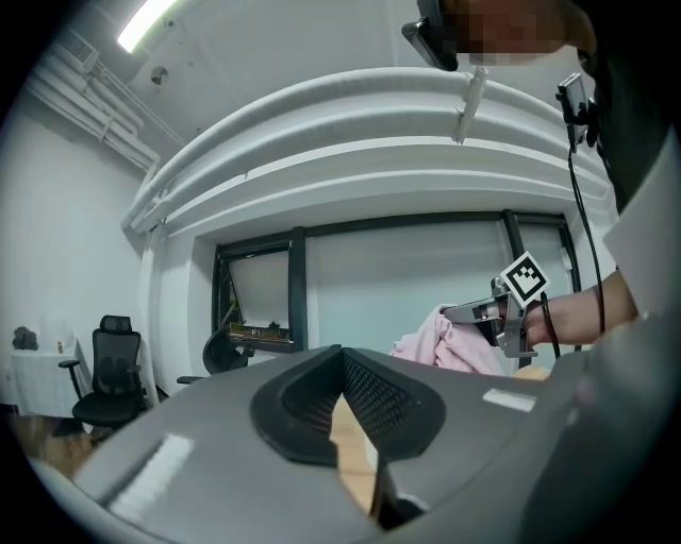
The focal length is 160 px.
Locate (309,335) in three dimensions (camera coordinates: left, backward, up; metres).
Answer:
(0.232, -1.149, -0.502)

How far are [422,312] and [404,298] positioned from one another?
166mm

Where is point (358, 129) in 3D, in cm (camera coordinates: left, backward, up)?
(-8.9, -63.3, 68.4)

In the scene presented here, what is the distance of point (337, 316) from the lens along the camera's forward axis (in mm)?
1149

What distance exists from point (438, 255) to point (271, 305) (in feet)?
4.916

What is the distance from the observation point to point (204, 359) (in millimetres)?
456

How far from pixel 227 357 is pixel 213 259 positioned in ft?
4.074

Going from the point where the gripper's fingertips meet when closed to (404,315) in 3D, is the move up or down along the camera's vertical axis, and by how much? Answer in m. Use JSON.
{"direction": "down", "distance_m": 0.269}

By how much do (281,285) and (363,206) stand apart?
3.120ft

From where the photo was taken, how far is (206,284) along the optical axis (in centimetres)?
128.5

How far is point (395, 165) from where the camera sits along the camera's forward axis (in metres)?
0.875

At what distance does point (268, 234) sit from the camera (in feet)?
4.344

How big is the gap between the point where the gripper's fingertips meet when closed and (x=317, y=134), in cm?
91.4

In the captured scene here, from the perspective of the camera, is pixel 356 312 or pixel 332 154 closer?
pixel 332 154

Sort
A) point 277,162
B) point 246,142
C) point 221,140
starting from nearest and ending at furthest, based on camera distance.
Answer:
point 221,140
point 246,142
point 277,162

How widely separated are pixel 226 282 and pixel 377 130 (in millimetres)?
1809

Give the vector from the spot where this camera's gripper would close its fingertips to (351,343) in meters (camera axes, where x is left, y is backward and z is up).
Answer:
(-0.077, -0.981, -0.486)

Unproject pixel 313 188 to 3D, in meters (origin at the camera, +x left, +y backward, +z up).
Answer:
(0.172, -0.970, 0.523)

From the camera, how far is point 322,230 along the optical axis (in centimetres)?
123.6

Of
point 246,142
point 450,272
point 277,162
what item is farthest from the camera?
point 450,272

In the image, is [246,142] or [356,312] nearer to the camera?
[246,142]

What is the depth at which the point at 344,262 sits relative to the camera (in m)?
1.210

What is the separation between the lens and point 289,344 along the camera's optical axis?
1.085 metres

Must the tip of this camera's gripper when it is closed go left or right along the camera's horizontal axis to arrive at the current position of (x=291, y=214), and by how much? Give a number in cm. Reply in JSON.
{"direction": "left", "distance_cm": 33.6}

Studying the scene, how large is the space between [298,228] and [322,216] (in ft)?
0.841

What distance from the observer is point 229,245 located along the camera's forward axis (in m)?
1.415

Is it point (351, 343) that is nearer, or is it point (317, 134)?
point (317, 134)
